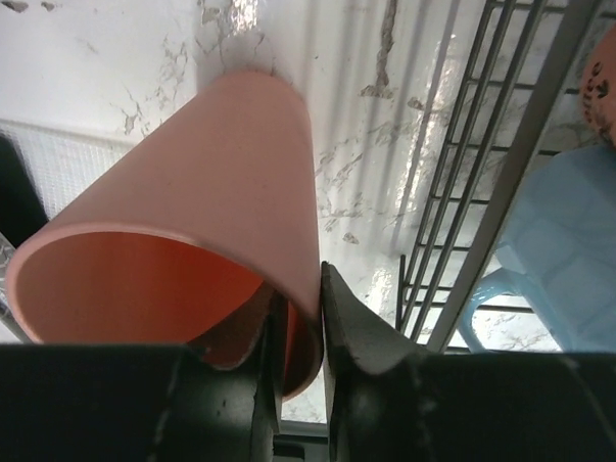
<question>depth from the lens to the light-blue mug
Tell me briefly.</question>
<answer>About 16.0 centimetres from the camera.</answer>
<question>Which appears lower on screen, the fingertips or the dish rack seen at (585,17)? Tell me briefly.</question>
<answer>In the picture, the fingertips appear lower than the dish rack seen at (585,17).</answer>
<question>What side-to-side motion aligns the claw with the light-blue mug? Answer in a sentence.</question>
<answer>It's 10.4 centimetres right.</answer>
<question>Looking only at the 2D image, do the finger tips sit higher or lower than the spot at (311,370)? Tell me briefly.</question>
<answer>In the 2D image, the finger tips appear higher than the spot at (311,370).</answer>
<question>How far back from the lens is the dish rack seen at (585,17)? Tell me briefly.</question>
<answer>About 7.7 centimetres.</answer>
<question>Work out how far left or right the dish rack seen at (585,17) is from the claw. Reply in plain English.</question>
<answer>5.6 centimetres right to line up with the dish rack seen at (585,17).</answer>
